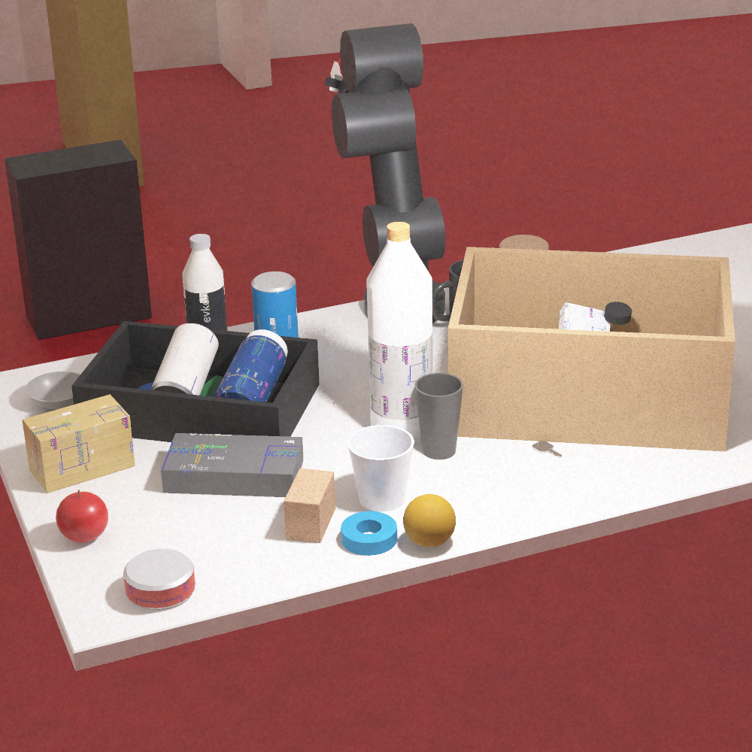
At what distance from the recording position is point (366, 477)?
2207 millimetres

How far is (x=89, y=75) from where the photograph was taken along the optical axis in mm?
4580

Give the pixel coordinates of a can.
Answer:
(159, 578)

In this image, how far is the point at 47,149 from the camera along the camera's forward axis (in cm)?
504.7

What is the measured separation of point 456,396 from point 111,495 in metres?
0.48

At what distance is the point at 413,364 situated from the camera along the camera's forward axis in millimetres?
2320

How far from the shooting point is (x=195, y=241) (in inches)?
99.54

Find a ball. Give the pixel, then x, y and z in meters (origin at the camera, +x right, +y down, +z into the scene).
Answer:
(429, 520), at (0.066, 0.179, 2.122)

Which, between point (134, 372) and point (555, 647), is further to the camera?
point (555, 647)

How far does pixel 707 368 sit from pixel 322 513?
552mm

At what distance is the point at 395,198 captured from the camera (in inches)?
103.23

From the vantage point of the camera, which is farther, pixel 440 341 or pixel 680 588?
pixel 680 588

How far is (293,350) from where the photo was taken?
250.3 centimetres

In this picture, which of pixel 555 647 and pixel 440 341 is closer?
pixel 440 341

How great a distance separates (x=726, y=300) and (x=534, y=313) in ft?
1.03

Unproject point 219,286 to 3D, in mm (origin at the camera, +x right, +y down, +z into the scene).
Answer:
(-234, -134, 2559)

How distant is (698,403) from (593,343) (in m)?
0.17

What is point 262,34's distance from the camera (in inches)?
211.83

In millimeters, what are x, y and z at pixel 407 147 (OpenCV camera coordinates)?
(48, -346, 2602)
